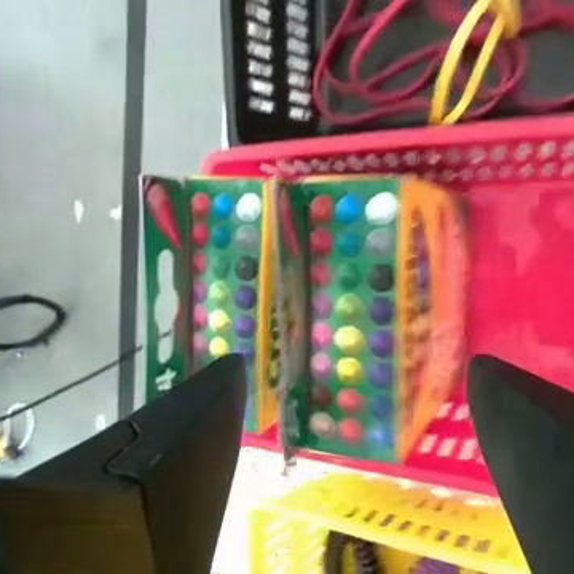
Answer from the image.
### How far forward is the red basket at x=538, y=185, measured from the fingertips along where the gripper points (cm)?
10.1

### Lateral offset direction of the red basket relative to the TCP: left or right?
right

